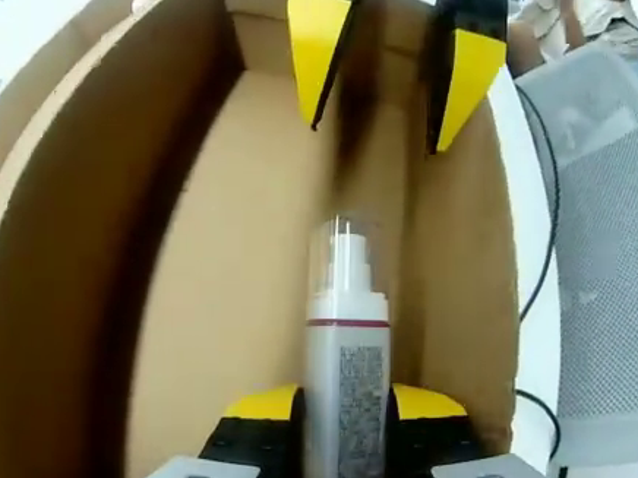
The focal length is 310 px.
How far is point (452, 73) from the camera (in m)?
0.086
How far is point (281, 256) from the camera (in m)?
0.153
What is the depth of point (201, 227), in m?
0.146
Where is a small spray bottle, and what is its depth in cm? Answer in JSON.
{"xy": [346, 385], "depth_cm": 9.9}
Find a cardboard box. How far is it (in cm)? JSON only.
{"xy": [132, 297], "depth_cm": 12.3}
